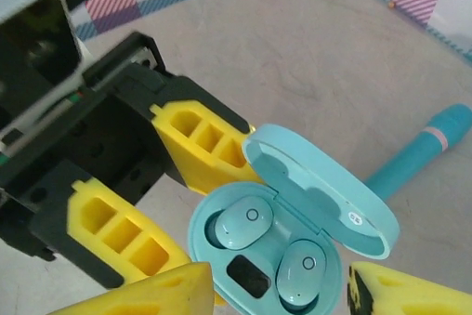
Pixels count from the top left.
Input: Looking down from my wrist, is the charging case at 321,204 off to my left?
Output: No
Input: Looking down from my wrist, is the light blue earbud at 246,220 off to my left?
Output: Yes
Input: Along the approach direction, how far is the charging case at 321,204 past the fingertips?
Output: 1.6 inches
